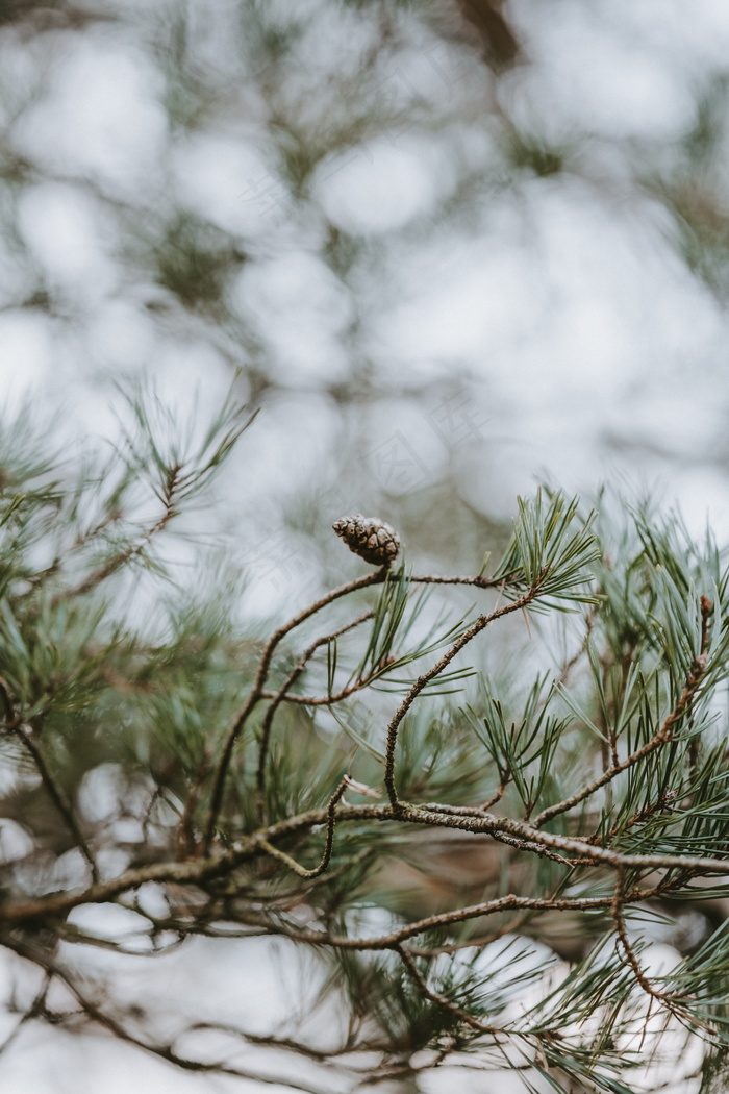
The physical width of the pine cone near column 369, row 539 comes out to 2.3 cm.
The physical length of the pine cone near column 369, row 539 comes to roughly 3.8 cm.
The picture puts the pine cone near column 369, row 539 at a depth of 51.0 cm.
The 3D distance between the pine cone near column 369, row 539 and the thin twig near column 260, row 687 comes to 11.2 cm.
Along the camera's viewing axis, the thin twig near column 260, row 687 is 54.6 cm out.
